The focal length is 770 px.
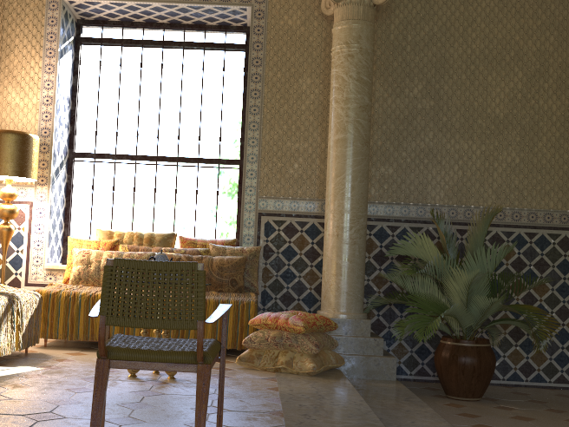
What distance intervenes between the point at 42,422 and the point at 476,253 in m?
6.21

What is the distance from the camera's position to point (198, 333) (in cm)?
466

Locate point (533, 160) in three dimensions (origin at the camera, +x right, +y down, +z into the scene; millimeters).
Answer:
(3582, -757, 11354)

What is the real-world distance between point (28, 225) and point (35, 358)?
2930 millimetres

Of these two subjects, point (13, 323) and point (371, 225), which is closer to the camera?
point (13, 323)

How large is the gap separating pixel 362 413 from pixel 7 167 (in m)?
5.96

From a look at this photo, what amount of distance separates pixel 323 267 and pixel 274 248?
3.18ft

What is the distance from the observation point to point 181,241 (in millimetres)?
10948

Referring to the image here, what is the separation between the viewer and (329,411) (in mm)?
6485

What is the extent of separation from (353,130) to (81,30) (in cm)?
494

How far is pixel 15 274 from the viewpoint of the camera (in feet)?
36.0

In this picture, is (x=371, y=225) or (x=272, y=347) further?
(x=371, y=225)

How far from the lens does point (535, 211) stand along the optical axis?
1131 centimetres

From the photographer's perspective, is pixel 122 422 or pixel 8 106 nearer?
pixel 122 422

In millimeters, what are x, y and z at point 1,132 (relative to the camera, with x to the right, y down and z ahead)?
(-3738, -1072, 9947)

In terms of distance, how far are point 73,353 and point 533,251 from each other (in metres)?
6.59

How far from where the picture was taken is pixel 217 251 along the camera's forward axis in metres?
10.6

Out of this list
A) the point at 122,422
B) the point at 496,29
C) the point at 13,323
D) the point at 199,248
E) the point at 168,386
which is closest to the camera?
the point at 122,422

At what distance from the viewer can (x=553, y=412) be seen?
921 centimetres

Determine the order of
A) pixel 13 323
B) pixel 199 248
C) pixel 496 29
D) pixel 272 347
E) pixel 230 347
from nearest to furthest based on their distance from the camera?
pixel 13 323 < pixel 272 347 < pixel 230 347 < pixel 199 248 < pixel 496 29

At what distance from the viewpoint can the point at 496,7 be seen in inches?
452

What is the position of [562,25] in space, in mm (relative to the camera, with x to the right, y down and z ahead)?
(4039, -2734, 11492)

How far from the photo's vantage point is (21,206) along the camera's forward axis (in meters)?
11.0
